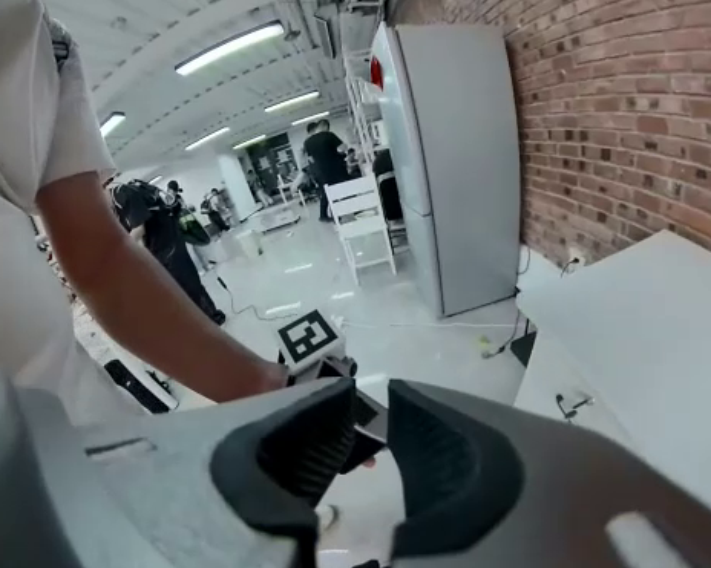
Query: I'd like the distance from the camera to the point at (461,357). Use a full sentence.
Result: The point at (461,357) appears at a camera distance of 1.134 m.
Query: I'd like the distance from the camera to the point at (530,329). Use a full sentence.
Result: The point at (530,329) appears at a camera distance of 1.086 m.
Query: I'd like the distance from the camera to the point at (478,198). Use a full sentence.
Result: The point at (478,198) appears at a camera distance of 0.995 m.
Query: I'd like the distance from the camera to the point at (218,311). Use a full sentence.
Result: The point at (218,311) appears at a camera distance of 2.122 m.
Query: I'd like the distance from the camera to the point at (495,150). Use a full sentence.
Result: The point at (495,150) appears at a camera distance of 0.871 m.
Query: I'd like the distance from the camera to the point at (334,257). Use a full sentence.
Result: The point at (334,257) appears at a camera distance of 2.641 m.
